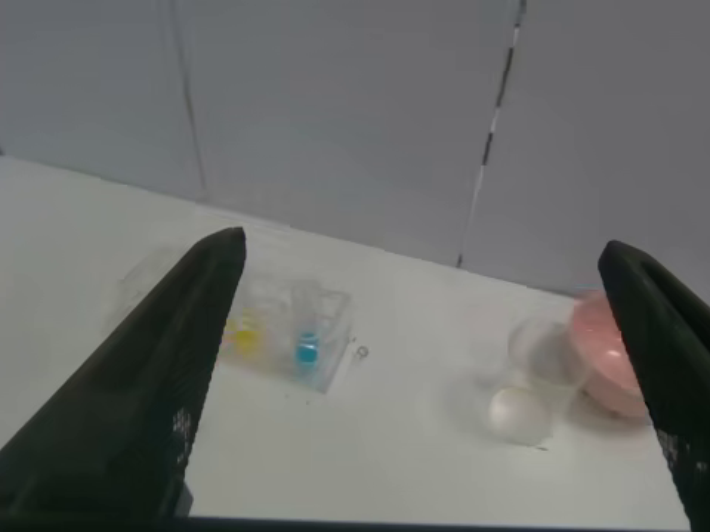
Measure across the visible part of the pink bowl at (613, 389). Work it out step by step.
Actual span ≈ 13.2 cm
Edges: (581, 300), (621, 414)
Apparent span = √((621 - 581)² + (414 - 300)²) = 121 px
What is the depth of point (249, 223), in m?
0.719
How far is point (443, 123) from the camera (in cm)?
55.3
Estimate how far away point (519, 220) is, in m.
0.607
